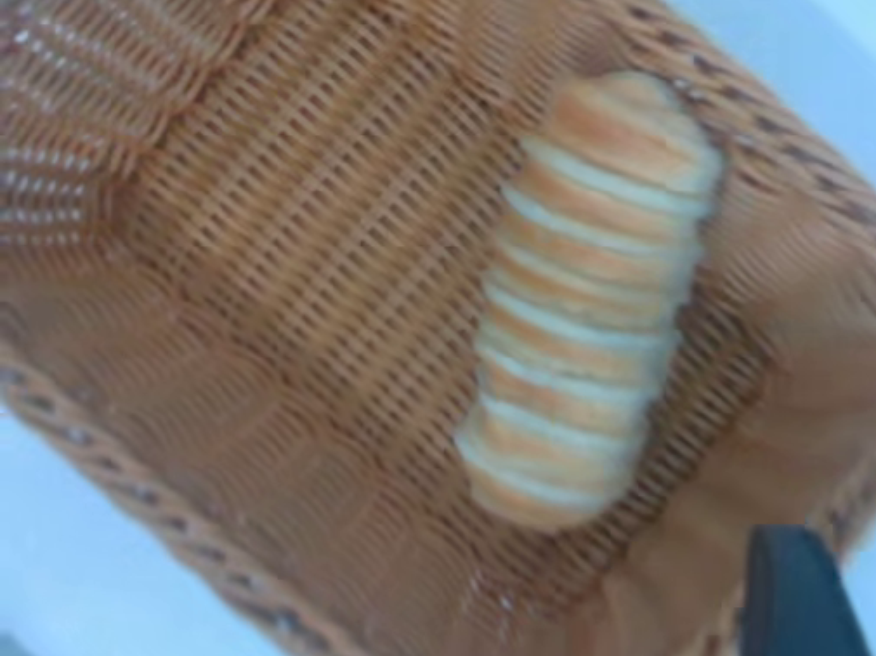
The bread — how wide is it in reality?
roughly 6.1 centimetres
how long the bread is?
Somewhere around 14.6 centimetres.
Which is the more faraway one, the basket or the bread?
The basket is farther.
